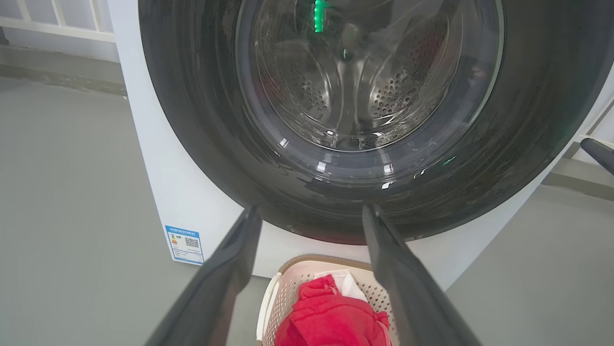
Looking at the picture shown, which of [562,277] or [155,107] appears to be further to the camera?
[562,277]

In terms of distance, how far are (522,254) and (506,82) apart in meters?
0.874

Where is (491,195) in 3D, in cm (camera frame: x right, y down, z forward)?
(24.9, 3.0, 33.3)

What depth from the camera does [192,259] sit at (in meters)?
0.537

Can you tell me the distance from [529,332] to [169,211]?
0.927m

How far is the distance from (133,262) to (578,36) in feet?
2.540

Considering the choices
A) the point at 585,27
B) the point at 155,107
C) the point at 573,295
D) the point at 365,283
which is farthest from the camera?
the point at 573,295

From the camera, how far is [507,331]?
0.604m

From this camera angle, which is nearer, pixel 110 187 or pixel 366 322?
pixel 366 322

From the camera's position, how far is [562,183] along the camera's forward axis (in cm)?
129.1

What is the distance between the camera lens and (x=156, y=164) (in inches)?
16.04

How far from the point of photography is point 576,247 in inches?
38.09

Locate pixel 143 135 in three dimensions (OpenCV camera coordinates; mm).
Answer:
(-240, -55, 378)

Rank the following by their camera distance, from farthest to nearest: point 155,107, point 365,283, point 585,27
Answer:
point 365,283 > point 155,107 > point 585,27

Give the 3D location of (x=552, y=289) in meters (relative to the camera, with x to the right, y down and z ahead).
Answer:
(0.802, 0.377, 0.758)

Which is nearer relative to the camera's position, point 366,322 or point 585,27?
point 585,27

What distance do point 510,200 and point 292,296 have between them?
40.9cm

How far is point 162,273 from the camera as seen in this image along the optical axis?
531 mm

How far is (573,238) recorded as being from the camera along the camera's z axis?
3.348ft

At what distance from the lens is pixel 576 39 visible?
0.231 metres

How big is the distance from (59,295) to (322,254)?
507mm

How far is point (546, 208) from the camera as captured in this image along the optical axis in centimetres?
115.6

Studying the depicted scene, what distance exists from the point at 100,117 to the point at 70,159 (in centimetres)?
24.7
